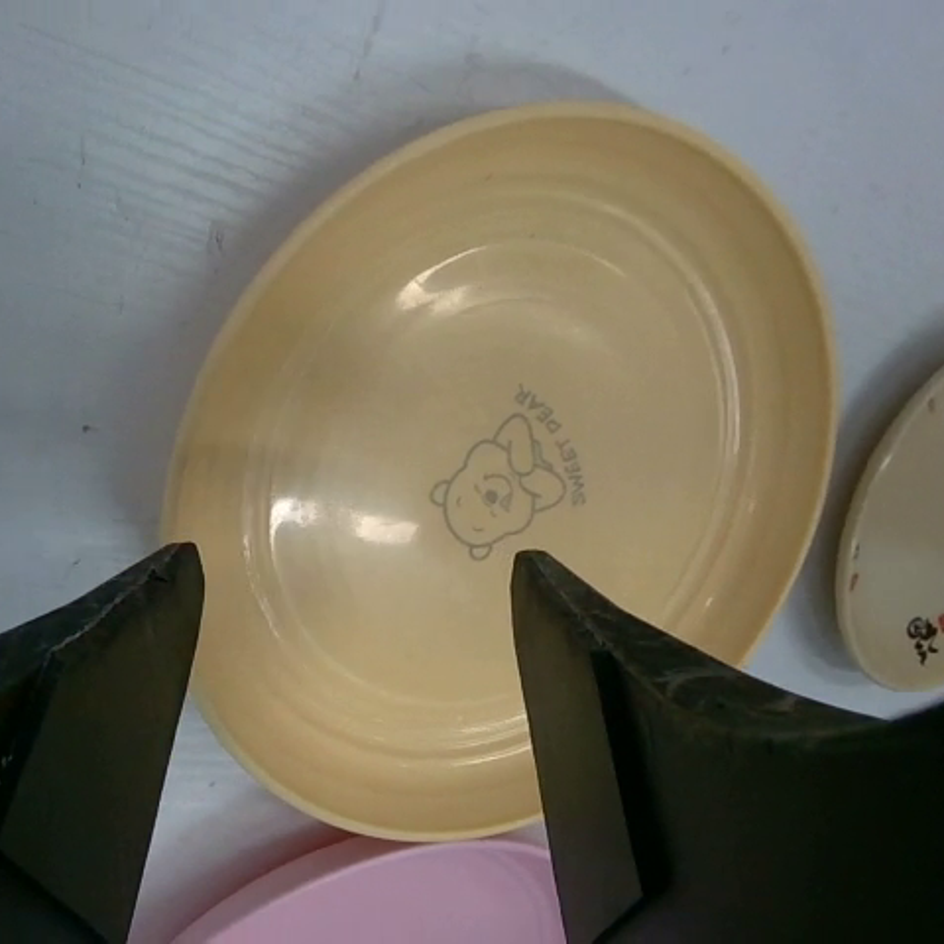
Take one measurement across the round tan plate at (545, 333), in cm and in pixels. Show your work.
Actual size ≈ 20.0 cm
Edge pixels: (195, 688), (794, 233)
Size in pixels = √((794 - 195)² + (688 - 233)²) = 752 px
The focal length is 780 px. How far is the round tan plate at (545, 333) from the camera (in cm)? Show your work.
Depth = focal length · actual size / size in pixels = 780 · 20.0 / 752 = 20.7 cm
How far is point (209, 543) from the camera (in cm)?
18.2
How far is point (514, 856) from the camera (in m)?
0.263
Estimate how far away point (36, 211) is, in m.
0.158
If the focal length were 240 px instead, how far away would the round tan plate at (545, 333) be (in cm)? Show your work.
Depth = focal length · actual size / size in pixels = 240 · 20.0 / 752 = 6.4 cm
